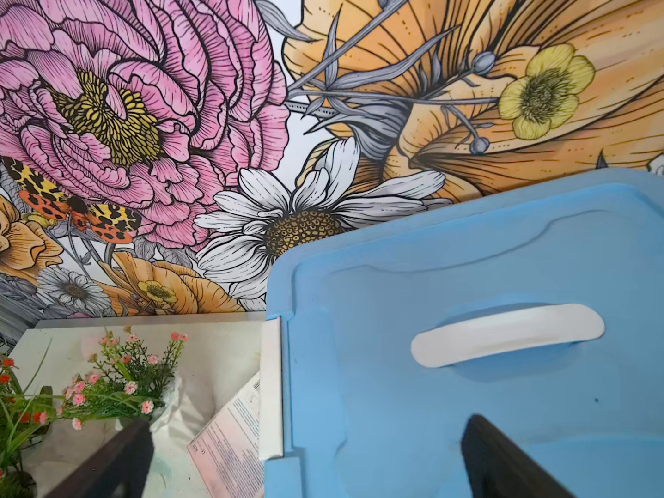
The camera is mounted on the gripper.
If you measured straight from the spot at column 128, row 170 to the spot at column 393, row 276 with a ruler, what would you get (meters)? Just about 0.303 m.
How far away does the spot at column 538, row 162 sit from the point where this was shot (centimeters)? 30.7 cm from the camera.
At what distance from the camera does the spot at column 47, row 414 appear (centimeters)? Roughly 30.4 cm.
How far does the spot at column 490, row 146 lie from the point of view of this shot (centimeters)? About 29.7 cm.
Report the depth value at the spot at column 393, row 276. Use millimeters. Estimated at 253 mm.
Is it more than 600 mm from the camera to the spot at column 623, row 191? no
